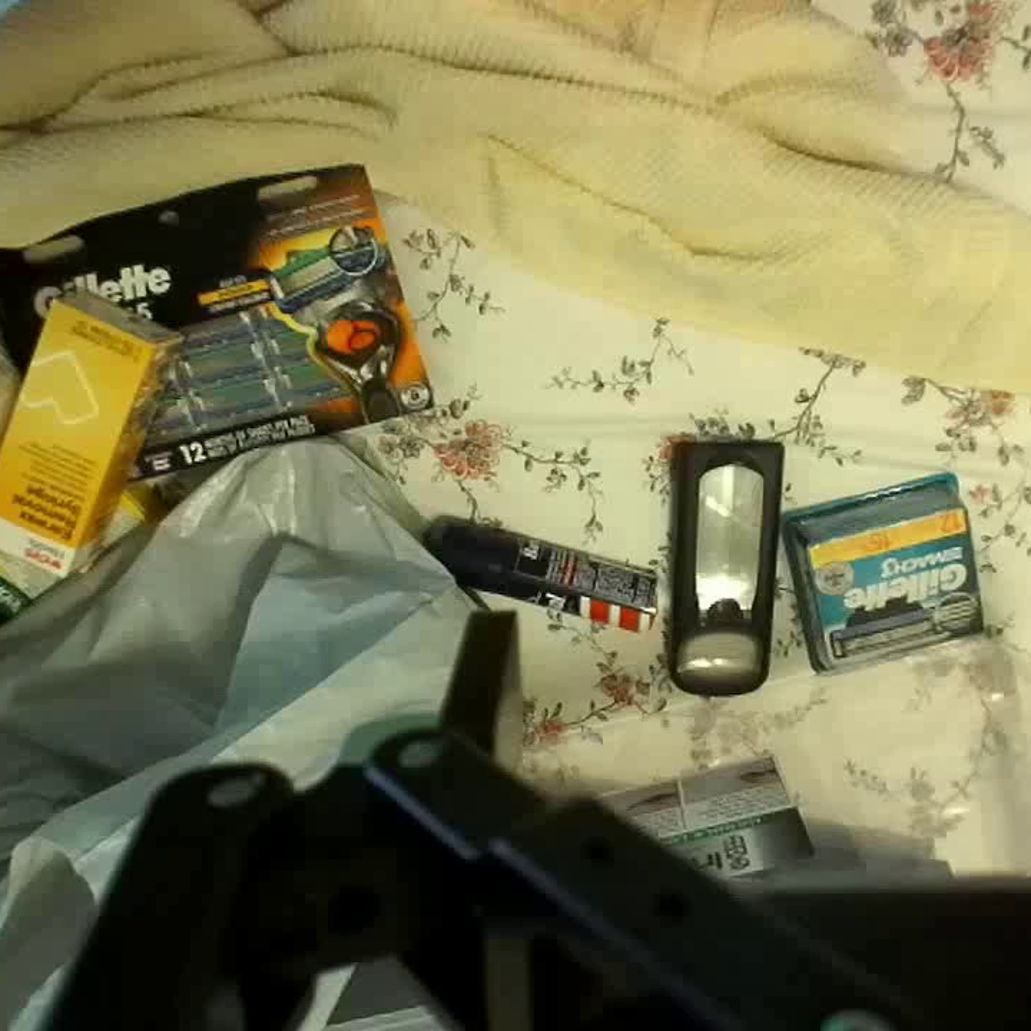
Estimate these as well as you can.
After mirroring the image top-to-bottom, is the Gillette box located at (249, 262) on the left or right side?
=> Left.
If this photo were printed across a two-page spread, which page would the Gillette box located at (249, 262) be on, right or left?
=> Left.
